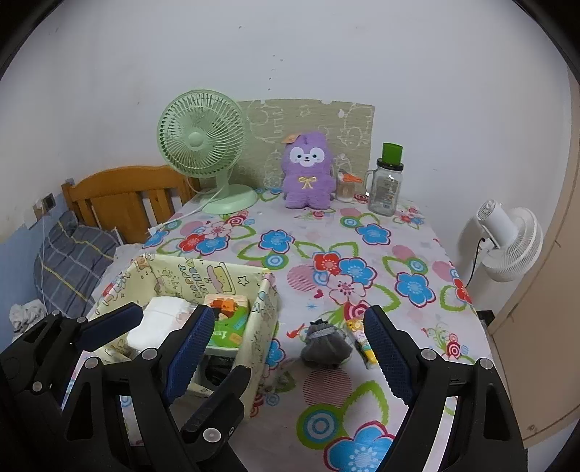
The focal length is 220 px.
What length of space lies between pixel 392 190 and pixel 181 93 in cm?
71.5

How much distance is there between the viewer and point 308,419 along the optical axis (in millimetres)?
195

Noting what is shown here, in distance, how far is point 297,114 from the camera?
1.862 ft

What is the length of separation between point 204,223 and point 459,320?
59.4 centimetres

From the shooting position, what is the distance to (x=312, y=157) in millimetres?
552

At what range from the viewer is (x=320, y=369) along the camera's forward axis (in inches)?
9.75

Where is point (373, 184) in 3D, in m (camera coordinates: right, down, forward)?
(0.223, -0.168, 0.539)

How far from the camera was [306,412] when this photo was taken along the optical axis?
20.3 centimetres

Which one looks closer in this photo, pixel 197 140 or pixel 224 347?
pixel 224 347

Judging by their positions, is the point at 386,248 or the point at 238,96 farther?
the point at 238,96

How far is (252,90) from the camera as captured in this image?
1.750 ft

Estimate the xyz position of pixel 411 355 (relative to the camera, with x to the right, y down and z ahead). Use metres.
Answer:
(0.048, 0.042, 0.071)

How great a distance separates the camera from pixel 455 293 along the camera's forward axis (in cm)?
32.8

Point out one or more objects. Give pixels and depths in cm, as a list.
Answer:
- grey sock (324, 345): 24.2 cm
- box (261, 327): 21.0 cm

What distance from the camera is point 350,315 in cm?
31.4

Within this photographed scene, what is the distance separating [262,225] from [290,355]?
32.7 centimetres

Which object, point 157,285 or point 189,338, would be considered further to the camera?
point 157,285

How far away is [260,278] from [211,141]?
342mm
